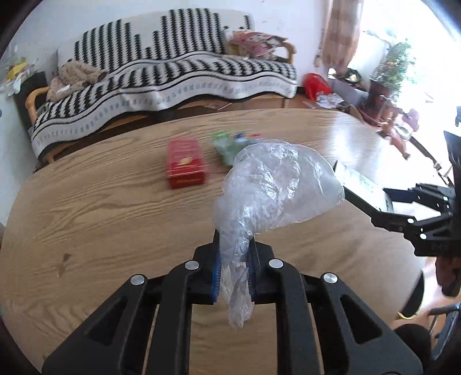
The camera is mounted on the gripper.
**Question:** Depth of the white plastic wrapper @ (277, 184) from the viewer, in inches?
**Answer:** approximately 3.9 inches

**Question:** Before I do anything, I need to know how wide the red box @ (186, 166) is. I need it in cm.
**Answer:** approximately 5.7 centimeters

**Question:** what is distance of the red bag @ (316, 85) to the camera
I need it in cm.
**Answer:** approximately 179.8 centimeters

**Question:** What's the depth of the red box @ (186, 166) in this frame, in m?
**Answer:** approximately 0.250 meters

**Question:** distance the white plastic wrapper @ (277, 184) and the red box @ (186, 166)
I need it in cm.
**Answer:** approximately 17.9 centimeters

